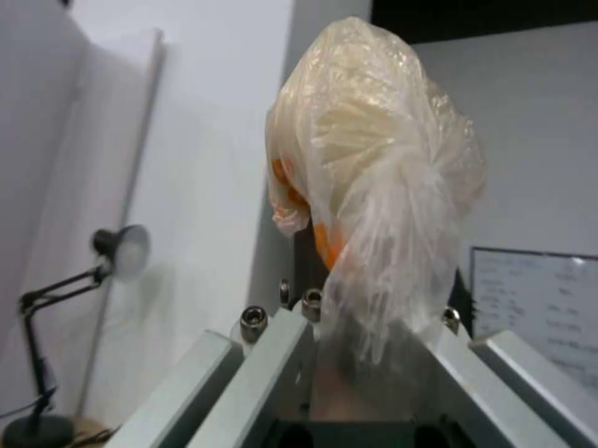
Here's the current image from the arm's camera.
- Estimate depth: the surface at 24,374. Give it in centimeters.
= 102.3
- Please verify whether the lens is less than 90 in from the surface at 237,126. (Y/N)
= Y
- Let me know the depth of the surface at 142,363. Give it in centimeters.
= 91.0
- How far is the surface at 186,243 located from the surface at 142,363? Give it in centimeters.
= 29.8
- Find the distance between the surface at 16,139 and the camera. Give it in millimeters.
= 1056
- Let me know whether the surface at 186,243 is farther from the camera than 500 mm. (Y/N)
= Y
